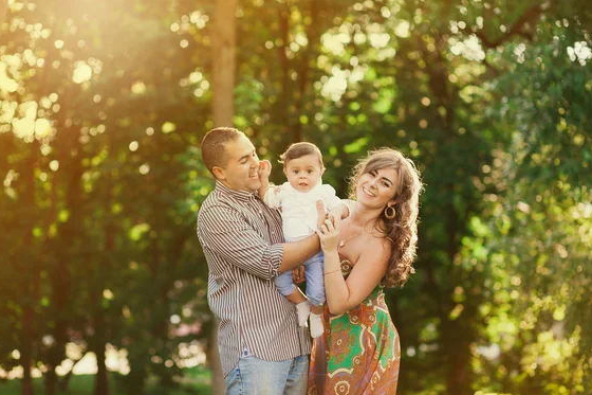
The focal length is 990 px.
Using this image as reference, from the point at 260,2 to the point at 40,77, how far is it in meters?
4.12

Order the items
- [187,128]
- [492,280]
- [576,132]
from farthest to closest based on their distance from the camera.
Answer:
1. [187,128]
2. [492,280]
3. [576,132]

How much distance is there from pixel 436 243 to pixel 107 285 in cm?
646

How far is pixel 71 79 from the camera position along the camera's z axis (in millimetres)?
17337

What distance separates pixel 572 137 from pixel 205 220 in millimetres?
6448

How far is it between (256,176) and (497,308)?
14.9 meters

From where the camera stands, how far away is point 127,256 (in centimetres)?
1996

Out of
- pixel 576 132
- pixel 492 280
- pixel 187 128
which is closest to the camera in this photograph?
pixel 576 132

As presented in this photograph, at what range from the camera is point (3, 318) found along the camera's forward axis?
17.6 m

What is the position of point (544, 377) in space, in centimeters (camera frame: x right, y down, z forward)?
(405, 292, 1608)

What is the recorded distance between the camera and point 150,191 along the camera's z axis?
59.8 feet

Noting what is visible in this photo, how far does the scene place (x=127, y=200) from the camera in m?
18.7

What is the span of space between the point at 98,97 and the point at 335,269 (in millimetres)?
13729

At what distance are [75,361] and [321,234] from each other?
1643 centimetres

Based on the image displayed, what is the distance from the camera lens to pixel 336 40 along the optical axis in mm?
18665

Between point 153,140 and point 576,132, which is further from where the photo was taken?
point 153,140

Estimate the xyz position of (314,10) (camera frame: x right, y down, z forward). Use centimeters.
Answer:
(33, -334, 1772)

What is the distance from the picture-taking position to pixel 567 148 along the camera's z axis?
9.76 meters

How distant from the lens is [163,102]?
1632 cm

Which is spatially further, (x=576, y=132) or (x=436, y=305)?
(x=436, y=305)

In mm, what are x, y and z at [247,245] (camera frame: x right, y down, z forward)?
(-188, 186, 3880)

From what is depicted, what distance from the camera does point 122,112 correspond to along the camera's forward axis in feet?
55.5
